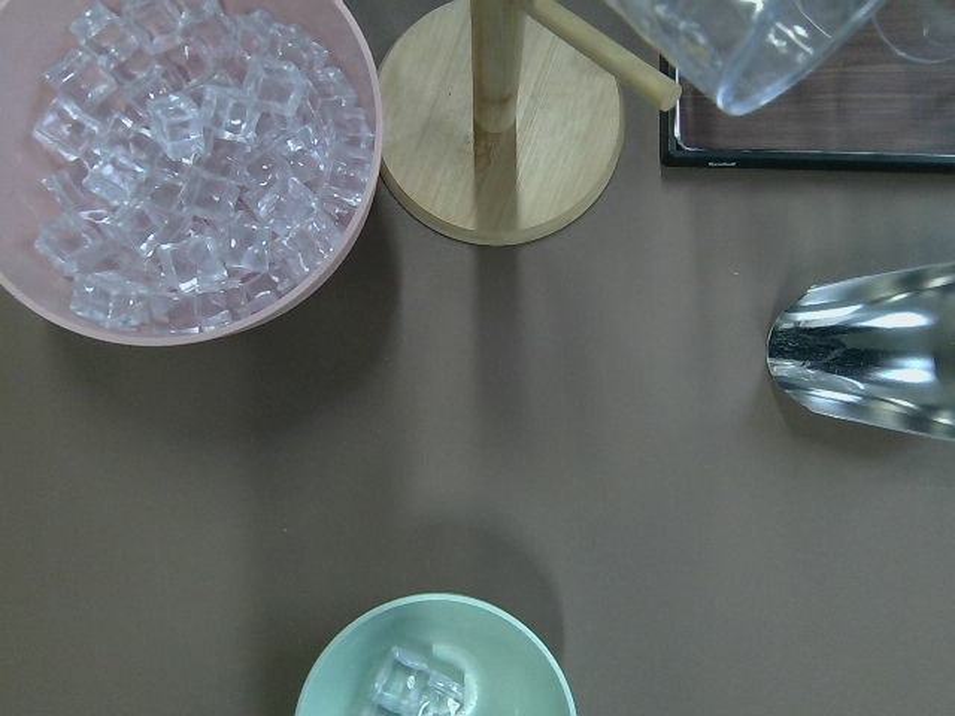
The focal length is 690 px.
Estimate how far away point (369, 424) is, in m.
0.398
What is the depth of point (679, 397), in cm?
40.1
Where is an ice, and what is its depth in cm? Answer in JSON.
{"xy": [414, 685], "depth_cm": 36.9}
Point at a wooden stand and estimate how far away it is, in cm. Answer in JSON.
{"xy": [499, 166], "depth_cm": 40.1}
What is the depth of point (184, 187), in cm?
36.2
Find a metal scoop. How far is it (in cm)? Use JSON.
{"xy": [875, 351], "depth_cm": 37.9}
